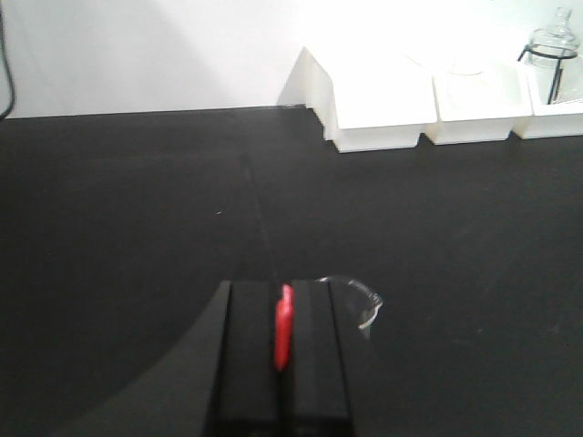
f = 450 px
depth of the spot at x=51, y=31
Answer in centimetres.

about 72.0 centimetres

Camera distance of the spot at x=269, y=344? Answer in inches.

about 3.6 inches

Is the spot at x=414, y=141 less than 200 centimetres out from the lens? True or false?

true

